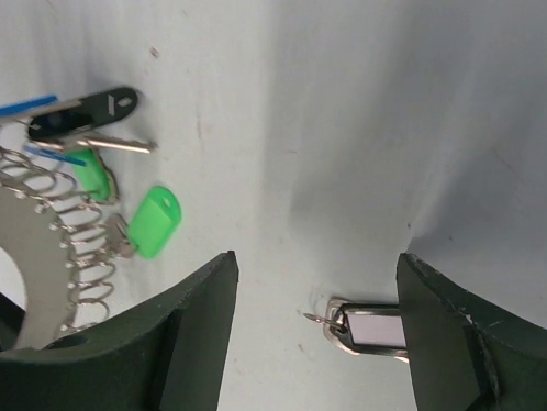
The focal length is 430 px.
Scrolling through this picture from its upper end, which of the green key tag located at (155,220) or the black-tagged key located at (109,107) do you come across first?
The black-tagged key

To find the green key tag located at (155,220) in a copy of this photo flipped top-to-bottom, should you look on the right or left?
Left

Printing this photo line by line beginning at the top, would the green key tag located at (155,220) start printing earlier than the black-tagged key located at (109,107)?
No

